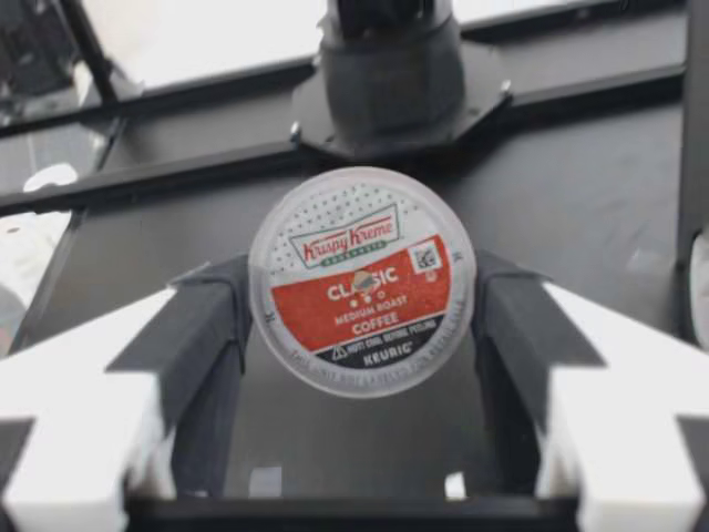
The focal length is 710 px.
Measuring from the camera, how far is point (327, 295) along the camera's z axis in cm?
11.7

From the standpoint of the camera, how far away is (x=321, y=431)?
42.0 centimetres

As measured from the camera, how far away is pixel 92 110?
0.804 m

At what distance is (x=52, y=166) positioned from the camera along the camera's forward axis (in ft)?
2.405

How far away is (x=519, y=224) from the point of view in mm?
525

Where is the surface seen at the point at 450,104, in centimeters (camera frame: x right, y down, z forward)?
(8.4, -14.6, 60.2)

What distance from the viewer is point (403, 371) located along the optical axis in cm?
11.8

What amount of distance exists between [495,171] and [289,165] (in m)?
0.189

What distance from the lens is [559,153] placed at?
1.896ft

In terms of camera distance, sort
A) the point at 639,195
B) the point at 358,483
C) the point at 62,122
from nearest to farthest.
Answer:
the point at 358,483 → the point at 639,195 → the point at 62,122

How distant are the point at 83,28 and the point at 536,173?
20.29 inches

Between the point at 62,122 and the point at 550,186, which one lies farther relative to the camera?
the point at 62,122

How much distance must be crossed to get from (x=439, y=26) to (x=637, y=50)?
0.734 ft

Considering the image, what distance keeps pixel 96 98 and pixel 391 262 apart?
799 mm

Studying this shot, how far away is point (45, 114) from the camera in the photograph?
31.91 inches

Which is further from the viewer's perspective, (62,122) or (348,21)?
(62,122)

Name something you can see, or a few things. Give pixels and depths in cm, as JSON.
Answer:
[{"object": "lid", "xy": [365, 283], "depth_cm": 11.6}]

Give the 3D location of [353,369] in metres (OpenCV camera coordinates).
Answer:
(0.000, 0.016, 0.119)
